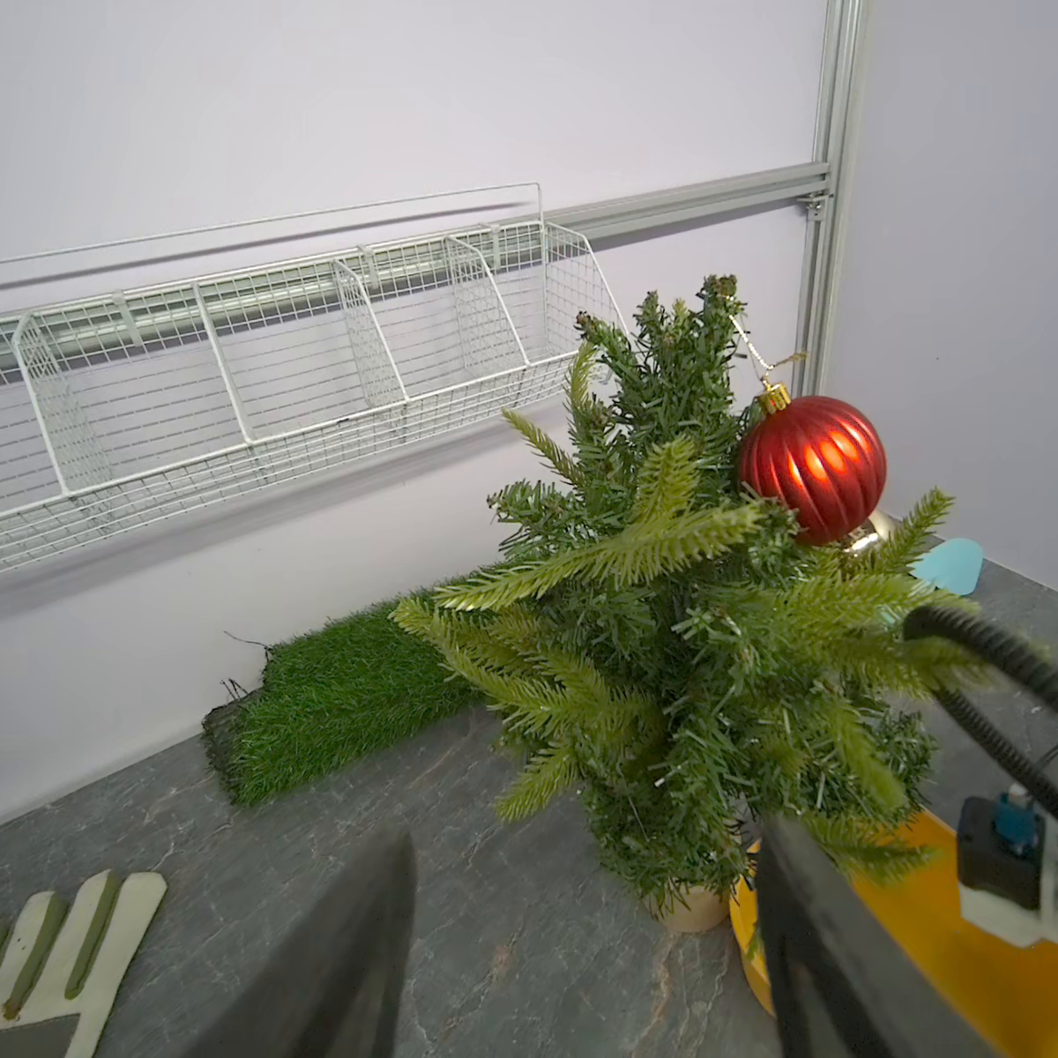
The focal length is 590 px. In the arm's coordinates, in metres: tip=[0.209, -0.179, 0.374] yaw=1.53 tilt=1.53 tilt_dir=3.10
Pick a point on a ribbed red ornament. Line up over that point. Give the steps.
Ribbed red ornament: pixel (810, 467)
Where the gripper would land: below the picture
Offset right in the picture ≈ 0.089 m
Offset up in the picture ≈ 0.146 m
Picture right, in the arm's axes = (cos(yaw), sin(yaw)) = (cos(1.53), sin(1.53)) = (0.041, 0.999)
Picture up, in the arm's axes = (-sin(yaw), cos(yaw)) = (-0.999, 0.041)
Move = offset right × picture right + offset up × picture up = 0.089 × (0.041, 0.999) + 0.146 × (-0.999, 0.041) = (-0.142, 0.095) m
New position = tip + move = (0.209, -0.179) + (-0.142, 0.095) = (0.067, -0.084) m
Length of the move = √((-0.142)² + 0.095²) = 0.171 m
Already lined up (within 0.02 m)? 0.171 ≥ 0.02, so no
